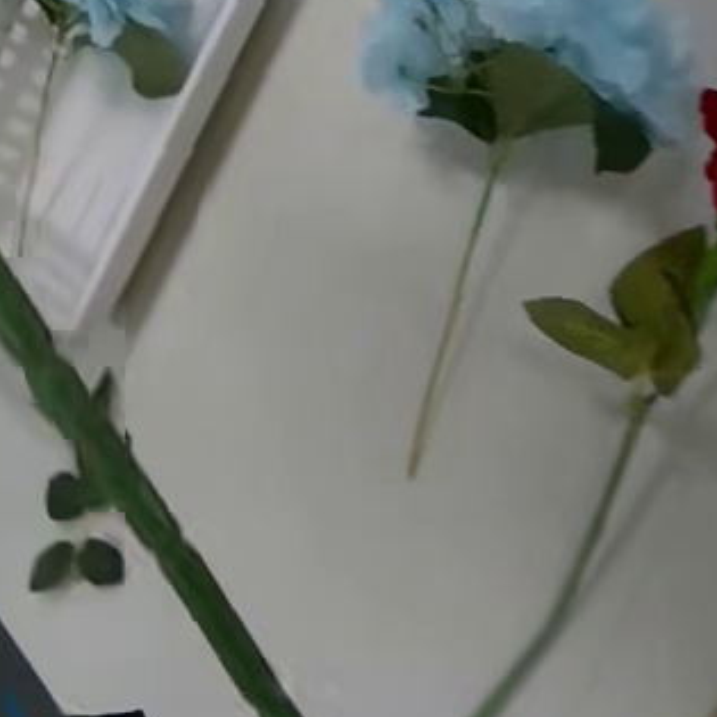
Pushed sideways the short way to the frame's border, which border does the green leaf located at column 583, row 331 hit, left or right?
right
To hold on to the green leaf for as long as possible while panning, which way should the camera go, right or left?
right
